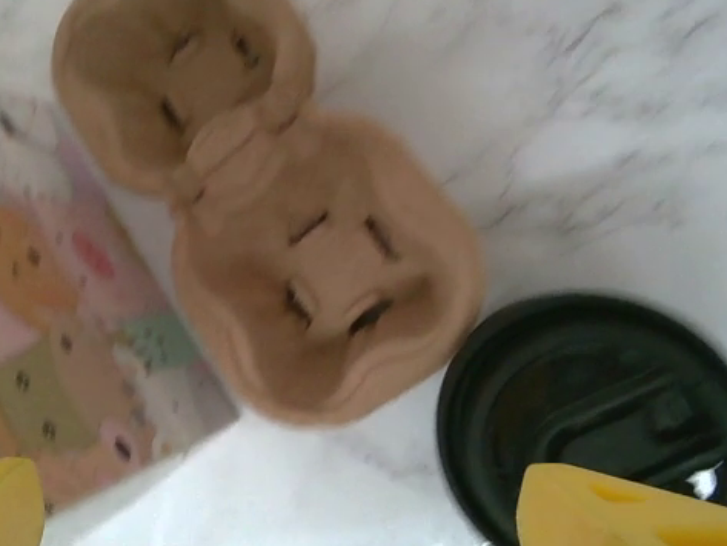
Question: Distance from the end of the fingers to the brown pulp carrier at (326, 262), please. I need it in inches. Answer in JSON.
Answer: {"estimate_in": 7}

Question: Tell me whether the jaws would still fall short of the round black lid at (595, 383) once pushed 4 inches along their axis. Answer in JSON.
Answer: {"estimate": false}

Question: how far left-right is the round black lid at (595, 383) relative to the hand
I need it in inches. Answer in JSON. Count right as positive.
Answer: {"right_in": 3}

